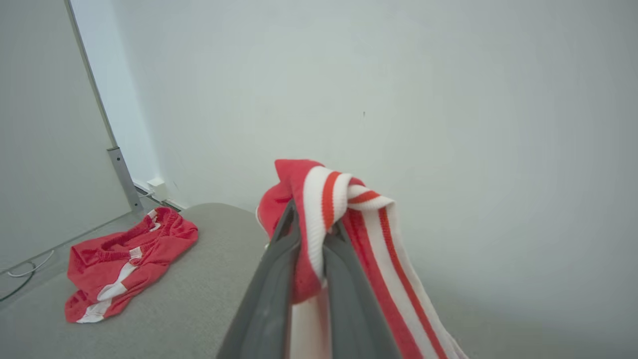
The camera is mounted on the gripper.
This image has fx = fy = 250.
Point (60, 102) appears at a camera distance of 76.2 cm.
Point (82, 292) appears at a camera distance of 38.1 cm.
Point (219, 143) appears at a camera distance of 80.0 cm.
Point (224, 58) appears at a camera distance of 64.9 cm.
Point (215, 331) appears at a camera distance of 32.8 cm.
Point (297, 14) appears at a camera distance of 49.8 cm.
